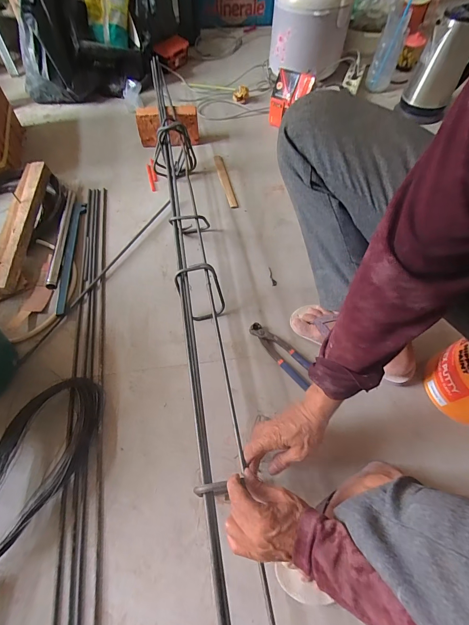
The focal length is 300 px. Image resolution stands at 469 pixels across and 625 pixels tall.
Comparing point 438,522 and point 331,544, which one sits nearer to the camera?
point 438,522

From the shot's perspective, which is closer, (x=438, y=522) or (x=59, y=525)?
(x=438, y=522)

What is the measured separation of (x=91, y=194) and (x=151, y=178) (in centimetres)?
18.1

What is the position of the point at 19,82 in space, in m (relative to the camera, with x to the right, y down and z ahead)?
(-0.843, -0.892, 1.159)

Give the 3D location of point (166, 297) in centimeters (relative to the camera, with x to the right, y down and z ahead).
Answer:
(-16.5, -3.2, 71.0)

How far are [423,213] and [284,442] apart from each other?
0.334 metres

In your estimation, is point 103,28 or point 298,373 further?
point 103,28

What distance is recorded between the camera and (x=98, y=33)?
99.8cm

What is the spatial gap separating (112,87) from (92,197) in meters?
0.521

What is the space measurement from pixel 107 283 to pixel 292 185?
483mm

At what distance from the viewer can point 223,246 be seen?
2.586 feet

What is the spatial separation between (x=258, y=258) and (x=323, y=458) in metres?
0.471

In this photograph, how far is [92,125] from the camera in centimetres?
102.7

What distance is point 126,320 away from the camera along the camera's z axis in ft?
2.249

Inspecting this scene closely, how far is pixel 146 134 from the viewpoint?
958 millimetres

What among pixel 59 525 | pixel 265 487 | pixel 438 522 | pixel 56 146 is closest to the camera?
pixel 438 522

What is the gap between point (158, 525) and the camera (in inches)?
19.30

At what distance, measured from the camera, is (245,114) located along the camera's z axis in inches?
43.44

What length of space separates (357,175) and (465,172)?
0.725 feet

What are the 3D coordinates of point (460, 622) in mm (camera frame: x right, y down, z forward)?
(118, 164, 160)

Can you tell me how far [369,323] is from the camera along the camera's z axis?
356 millimetres

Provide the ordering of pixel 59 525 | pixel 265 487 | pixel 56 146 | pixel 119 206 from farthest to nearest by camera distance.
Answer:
1. pixel 56 146
2. pixel 119 206
3. pixel 59 525
4. pixel 265 487

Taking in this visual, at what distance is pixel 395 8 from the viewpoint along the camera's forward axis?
125.2cm
